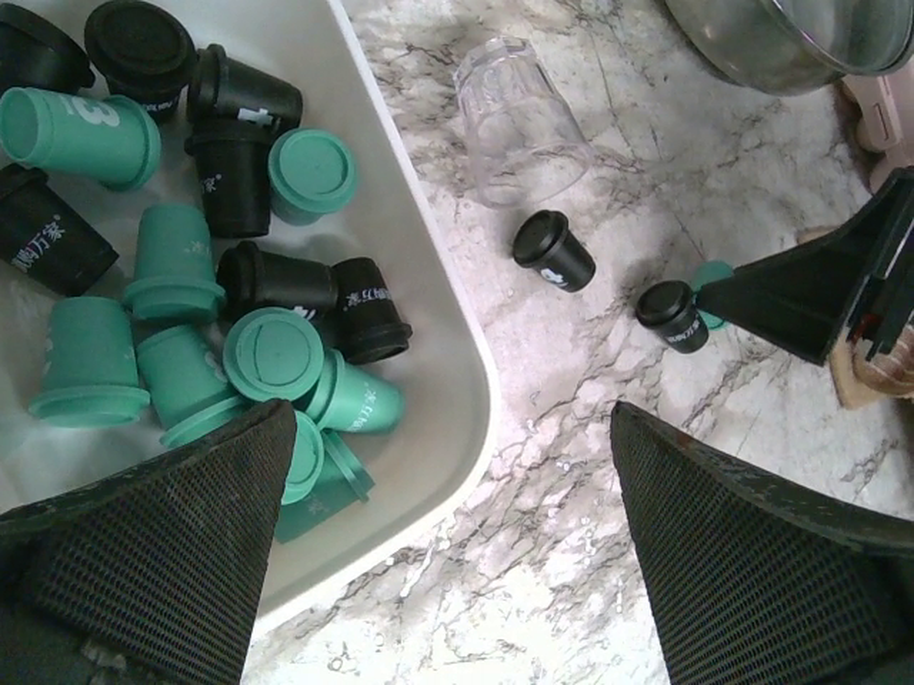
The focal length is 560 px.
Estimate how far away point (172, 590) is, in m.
0.086
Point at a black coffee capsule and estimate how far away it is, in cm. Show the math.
Location: (664, 310)
Endpoints: (655, 286), (688, 352)
Size in the image = sqrt((688 - 655)^2 + (352 - 286)^2) = 74 px
True size: about 4.7 cm
Depth = focal length * true size / size in the image = 560 * 4.7 / 74 = 35.6 cm
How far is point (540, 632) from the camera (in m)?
0.292
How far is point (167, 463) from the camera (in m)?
0.097
